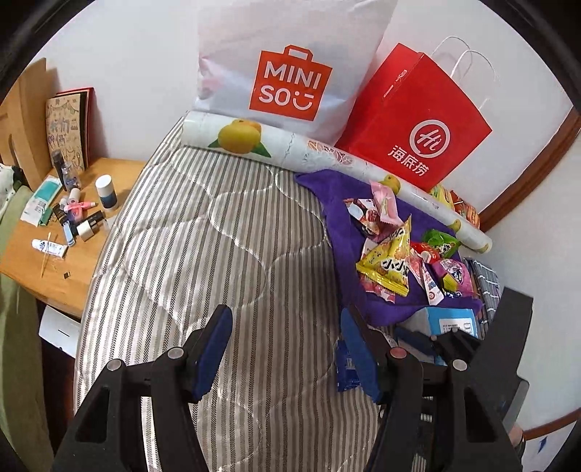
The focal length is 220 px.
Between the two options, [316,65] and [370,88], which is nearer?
[316,65]

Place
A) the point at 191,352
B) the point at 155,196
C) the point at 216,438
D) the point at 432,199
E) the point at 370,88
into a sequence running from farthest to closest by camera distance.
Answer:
the point at 432,199 > the point at 370,88 > the point at 155,196 > the point at 216,438 > the point at 191,352

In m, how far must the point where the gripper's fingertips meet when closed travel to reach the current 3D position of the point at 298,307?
0.10

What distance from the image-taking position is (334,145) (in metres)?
0.35

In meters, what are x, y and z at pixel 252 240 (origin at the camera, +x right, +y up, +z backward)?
(-0.037, 0.013, -0.245)

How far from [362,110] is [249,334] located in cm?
38.8

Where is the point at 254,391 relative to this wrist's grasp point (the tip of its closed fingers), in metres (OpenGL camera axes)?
(-0.028, -0.086, -0.036)

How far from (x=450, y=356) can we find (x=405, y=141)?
1.109ft

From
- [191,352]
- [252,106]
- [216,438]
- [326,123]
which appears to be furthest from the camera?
[326,123]

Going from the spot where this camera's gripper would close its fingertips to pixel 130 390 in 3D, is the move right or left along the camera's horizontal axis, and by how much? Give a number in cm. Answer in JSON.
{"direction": "left", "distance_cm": 5.8}

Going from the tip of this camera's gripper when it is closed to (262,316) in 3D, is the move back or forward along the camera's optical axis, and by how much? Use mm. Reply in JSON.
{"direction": "forward", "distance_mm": 75}

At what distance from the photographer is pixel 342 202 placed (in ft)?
0.90

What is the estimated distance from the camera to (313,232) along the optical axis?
0.28 meters

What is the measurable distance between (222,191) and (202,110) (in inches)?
5.29

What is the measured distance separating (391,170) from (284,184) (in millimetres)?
221

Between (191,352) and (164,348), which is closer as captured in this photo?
(191,352)

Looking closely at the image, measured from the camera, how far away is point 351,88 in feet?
0.74

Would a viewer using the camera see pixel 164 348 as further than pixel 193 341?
Yes

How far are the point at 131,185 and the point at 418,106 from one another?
57.6 centimetres

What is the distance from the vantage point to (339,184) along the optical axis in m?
0.29

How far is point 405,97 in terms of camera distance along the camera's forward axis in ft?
0.79

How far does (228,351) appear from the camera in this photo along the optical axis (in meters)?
0.18

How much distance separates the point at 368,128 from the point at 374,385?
0.36m

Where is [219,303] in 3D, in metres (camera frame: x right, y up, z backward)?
(-0.062, -0.047, -0.195)

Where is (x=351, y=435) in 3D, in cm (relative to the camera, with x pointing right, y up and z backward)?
(6.8, -19.2, -16.7)

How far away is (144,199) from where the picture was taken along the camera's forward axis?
0.21m

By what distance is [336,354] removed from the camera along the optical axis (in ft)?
0.69
